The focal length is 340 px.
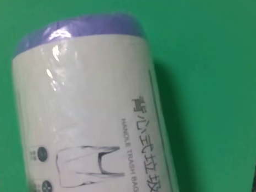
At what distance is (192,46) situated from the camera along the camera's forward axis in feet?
0.652

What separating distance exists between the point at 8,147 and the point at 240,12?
0.154 metres

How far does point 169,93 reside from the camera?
0.638ft

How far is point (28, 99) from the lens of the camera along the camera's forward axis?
13.5 centimetres

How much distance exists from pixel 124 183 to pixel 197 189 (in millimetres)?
75

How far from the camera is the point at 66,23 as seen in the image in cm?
13.7

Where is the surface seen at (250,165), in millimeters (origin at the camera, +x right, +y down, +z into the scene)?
(67, 38, 190)

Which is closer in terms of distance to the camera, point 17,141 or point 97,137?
point 97,137

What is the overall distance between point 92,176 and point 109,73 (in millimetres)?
40

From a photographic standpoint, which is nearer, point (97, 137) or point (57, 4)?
point (97, 137)

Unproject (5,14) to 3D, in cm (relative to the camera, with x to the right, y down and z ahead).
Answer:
(-7.1, -4.8, 19.3)

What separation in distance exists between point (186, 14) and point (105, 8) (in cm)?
4.8

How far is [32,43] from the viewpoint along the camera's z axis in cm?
13.7

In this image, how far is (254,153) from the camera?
0.628ft

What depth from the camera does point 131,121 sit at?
13.3 centimetres

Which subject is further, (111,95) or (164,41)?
(164,41)

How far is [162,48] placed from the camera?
7.78 inches

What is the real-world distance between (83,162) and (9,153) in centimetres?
7.5

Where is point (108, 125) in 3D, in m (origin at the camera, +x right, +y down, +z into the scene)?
(-0.007, 0.011, 0.129)

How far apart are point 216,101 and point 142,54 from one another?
6.9cm

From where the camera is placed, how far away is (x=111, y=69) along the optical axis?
0.134 m
